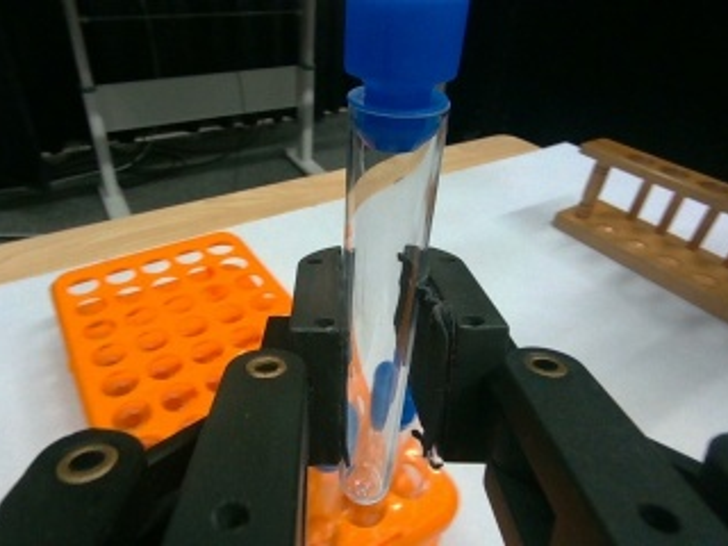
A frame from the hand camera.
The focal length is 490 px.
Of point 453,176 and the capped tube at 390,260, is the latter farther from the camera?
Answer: no
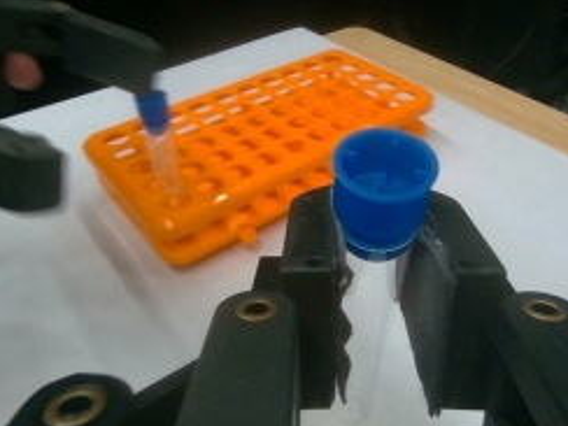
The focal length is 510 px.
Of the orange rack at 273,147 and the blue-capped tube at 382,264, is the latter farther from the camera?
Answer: no
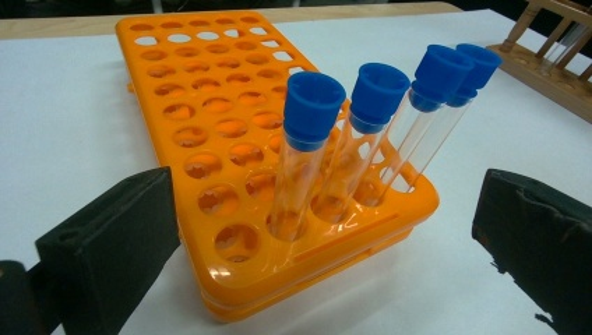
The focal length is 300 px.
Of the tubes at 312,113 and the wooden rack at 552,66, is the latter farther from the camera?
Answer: yes
